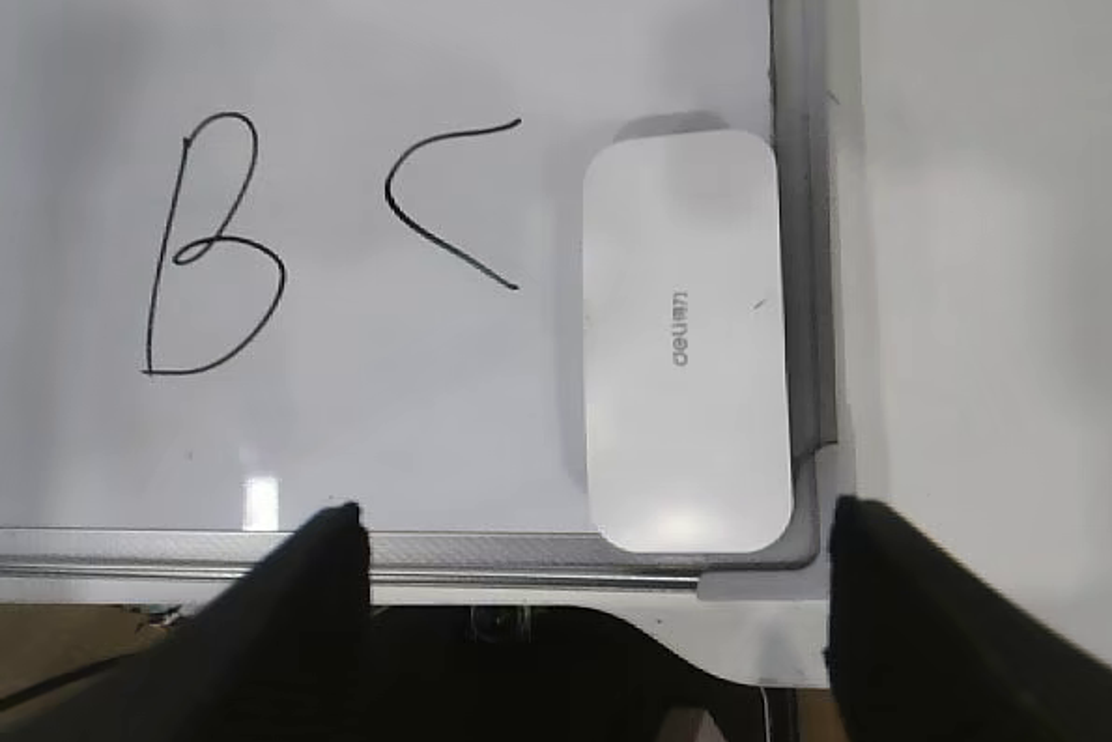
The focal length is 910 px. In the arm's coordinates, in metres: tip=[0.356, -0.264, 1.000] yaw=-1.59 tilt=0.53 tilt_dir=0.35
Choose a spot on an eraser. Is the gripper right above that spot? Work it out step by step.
Eraser: at (686, 342)
Going straight down, the gripper lands at: (694, 488)
Error right in the picture ≈ -0.002 m
Error up in the picture ≈ 0.044 m
Picture right, in the arm's axes = (cos(yaw), sin(yaw)) = (cos(-1.59), sin(-1.59)) = (-0.019, -1.000)
Picture up, in the arm's axes = (-sin(yaw), cos(yaw)) = (1.000, -0.019)
Move = error right · picture right + error up · picture up = -0.002 · (-0.019, -1.000) + 0.044 · (1.000, -0.019) = (0.044, 0.001) m
Goal = tip + move = (0.356, -0.264) + (0.044, 0.001) = (0.400, -0.263) m
Length of the move = √(0.044² + 0.001²) = 0.044 m
Lined up (within 0.02 m)? 0.044 ≥ 0.02, so no
